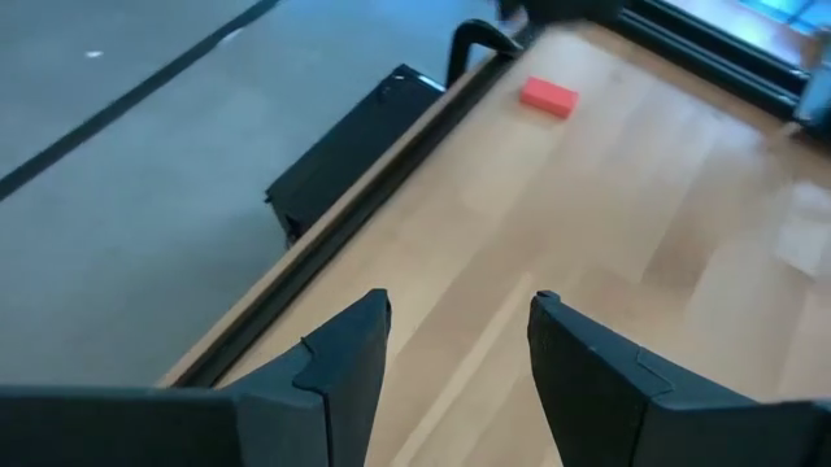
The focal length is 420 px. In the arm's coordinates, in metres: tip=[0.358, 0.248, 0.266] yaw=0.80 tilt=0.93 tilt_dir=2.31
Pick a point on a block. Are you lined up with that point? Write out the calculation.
Block: at (547, 96)
Where the gripper would land if lowered straight down: (409, 443)
Gap right in the image ≈ 0.152 m
Gap up in the image ≈ 0.353 m
Image right, in the arm's axes = (cos(yaw), sin(yaw)) = (cos(0.80), sin(0.80)) = (0.697, 0.717)
Image up, in the arm's axes = (-sin(yaw), cos(yaw)) = (-0.717, 0.697)
Move = gap right × image right + gap up × image up = 0.152 × (0.697, 0.717) + 0.353 × (-0.717, 0.697) = (-0.147, 0.355) m
Goal = tip + move = (0.358, 0.248) + (-0.147, 0.355) = (0.211, 0.603) m
Distance to move = √((-0.147)² + 0.355²) = 0.384 m
Lined up (within 0.02 m)? 0.384 ≥ 0.02, so no
